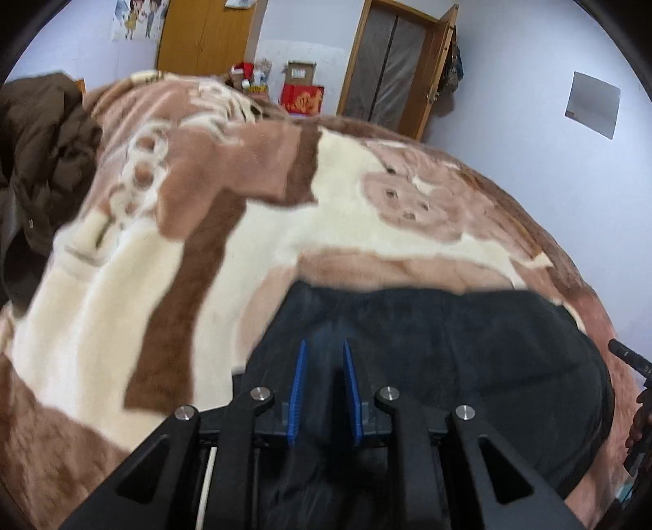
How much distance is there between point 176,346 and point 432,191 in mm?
687

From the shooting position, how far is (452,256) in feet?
1.32

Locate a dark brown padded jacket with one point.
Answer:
(41, 155)

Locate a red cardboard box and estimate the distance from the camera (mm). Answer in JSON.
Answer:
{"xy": [304, 100], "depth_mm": 1953}

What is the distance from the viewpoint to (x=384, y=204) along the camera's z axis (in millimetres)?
491

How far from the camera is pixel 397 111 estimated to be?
7.913 ft

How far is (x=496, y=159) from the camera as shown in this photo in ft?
4.48

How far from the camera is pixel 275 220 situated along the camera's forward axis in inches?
14.58

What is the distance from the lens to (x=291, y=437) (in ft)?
0.20

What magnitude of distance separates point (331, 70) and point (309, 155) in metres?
2.27

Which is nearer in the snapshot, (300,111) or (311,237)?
(311,237)

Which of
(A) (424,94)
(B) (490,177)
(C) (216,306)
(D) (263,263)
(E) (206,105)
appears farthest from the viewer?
(A) (424,94)

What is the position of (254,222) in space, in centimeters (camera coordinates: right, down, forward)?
(-10.1, -8.5, 35.8)

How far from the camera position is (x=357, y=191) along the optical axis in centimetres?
49.5

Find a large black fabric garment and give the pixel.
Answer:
(469, 351)

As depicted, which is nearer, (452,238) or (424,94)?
(452,238)

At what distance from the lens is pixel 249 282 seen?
0.28 meters

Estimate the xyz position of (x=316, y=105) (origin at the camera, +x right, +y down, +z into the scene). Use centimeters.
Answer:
(-6.3, -169.2, 201.2)

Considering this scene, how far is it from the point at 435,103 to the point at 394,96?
0.54 metres

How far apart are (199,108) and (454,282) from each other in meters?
0.57
